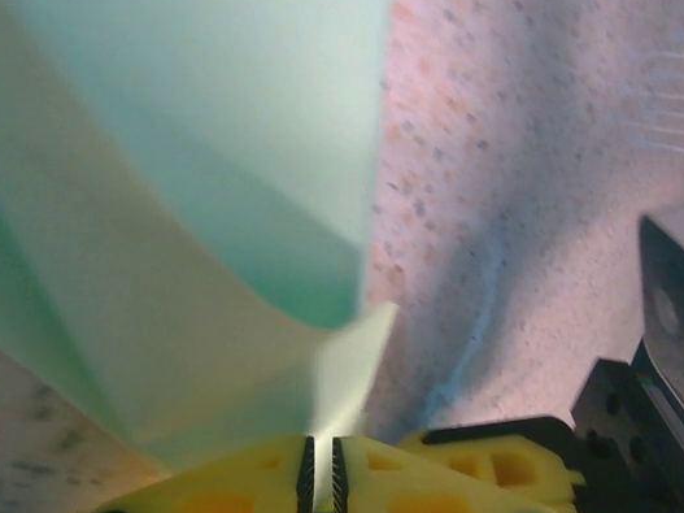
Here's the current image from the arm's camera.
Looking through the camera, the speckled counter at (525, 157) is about 0.154 metres away.
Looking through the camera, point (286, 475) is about 0.071 metres away.
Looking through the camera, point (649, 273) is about 0.111 metres away.
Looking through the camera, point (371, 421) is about 0.136 metres away.
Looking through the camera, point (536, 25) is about 0.132 metres away.
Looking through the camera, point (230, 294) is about 0.081 metres away.
